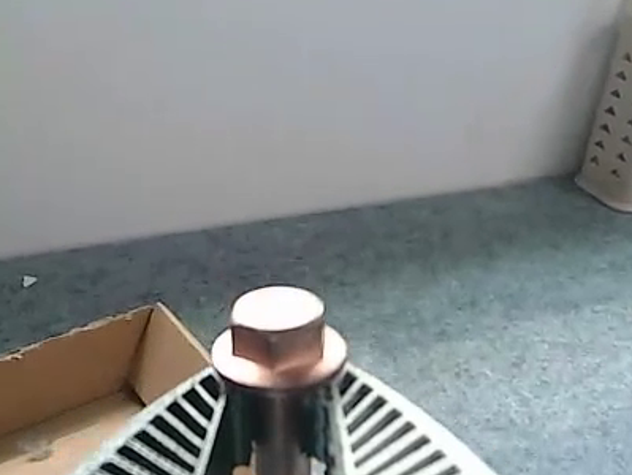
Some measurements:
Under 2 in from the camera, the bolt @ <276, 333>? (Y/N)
N
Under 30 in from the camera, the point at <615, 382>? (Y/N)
Y
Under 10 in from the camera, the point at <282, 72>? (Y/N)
N
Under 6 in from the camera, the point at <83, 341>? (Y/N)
N
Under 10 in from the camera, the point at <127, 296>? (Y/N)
N
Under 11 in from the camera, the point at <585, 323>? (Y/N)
N
